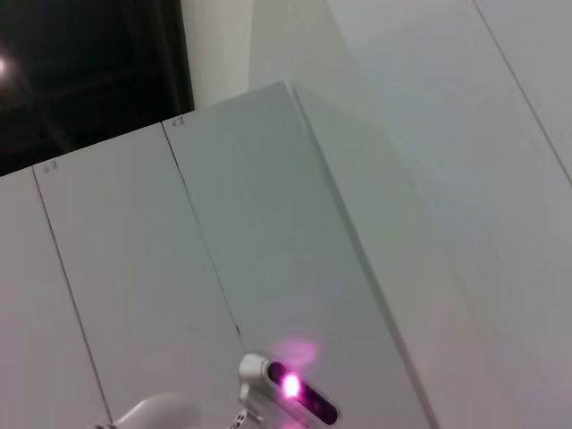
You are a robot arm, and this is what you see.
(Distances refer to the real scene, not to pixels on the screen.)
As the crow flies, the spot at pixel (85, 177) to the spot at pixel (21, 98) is 3.3 metres.
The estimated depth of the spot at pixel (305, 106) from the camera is 1.5 metres.
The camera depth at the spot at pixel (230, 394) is 1.4 metres.
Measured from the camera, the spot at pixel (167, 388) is 1.4 metres away.
